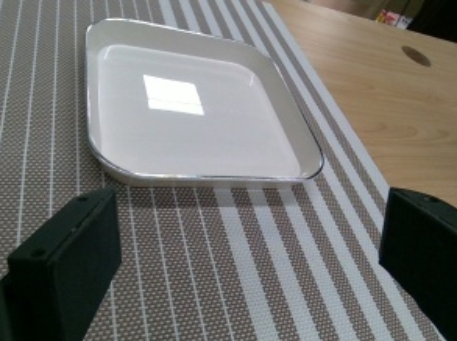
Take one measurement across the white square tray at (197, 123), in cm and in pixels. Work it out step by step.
Real size ≈ 14.8 cm
Edges: (88, 102), (295, 102)
Size in pixels = 295 - 88 = 207 px
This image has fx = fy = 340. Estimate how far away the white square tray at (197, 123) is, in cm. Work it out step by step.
Depth = focal length · real size / size in pixels = 340 · 14.8 / 207 = 24.3 cm
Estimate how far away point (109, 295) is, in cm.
14.8
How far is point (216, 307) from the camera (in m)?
0.160
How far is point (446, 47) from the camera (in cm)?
55.9
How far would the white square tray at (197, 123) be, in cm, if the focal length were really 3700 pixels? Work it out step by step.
Depth = focal length · real size / size in pixels = 3700 · 14.8 / 207 = 264.5 cm
